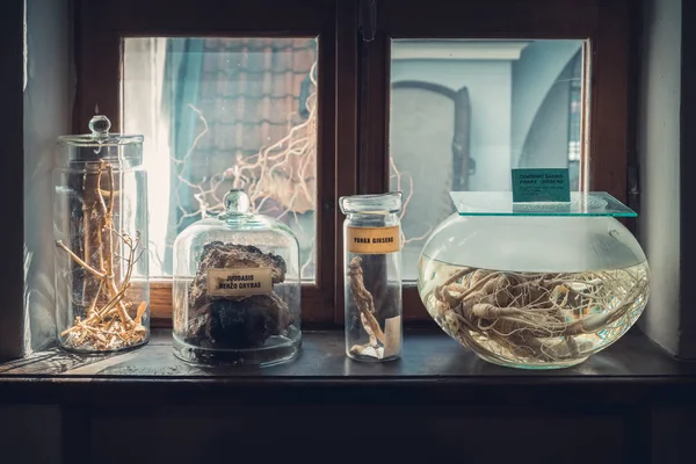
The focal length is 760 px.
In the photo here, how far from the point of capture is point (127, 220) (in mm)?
1347

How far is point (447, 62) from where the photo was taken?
4.64 feet

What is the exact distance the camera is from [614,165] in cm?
139

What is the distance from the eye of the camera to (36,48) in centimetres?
127

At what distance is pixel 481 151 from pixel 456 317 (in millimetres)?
389

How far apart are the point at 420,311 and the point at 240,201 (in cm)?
41

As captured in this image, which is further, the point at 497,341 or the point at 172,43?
the point at 172,43

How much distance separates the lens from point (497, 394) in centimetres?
115

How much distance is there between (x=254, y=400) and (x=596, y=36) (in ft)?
2.90

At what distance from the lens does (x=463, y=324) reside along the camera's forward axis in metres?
1.17

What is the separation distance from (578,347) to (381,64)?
61 centimetres

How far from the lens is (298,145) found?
1.43 m

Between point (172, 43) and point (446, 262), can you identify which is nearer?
point (446, 262)

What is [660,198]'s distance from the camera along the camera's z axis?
1292 millimetres

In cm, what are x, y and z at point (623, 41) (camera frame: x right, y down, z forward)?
(50, -35, 138)

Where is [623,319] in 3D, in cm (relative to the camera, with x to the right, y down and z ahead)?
(42, 13, 115)

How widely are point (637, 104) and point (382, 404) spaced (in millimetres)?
725

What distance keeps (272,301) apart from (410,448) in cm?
33

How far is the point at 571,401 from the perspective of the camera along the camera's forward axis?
1.15 metres

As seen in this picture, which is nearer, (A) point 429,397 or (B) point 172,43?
(A) point 429,397

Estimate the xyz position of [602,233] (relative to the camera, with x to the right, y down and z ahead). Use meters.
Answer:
(0.39, 0.00, 1.16)
